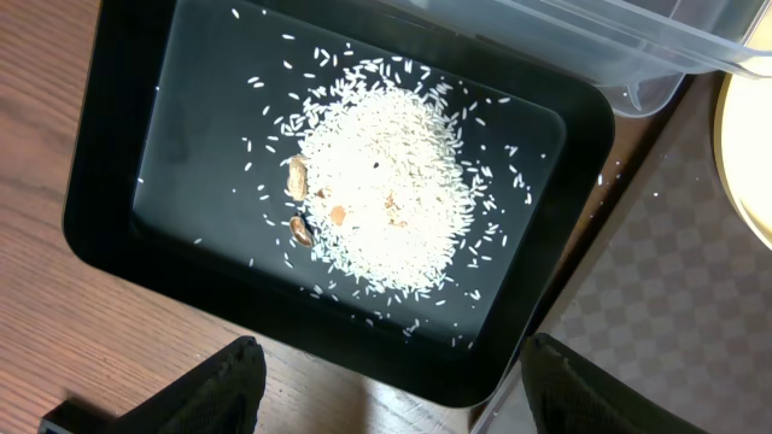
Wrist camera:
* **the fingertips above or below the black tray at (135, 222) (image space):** below
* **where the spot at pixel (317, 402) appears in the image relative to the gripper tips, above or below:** below
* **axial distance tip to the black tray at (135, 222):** 168 mm
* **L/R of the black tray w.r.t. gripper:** left
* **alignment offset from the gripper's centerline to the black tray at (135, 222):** left 174 mm, down 49 mm
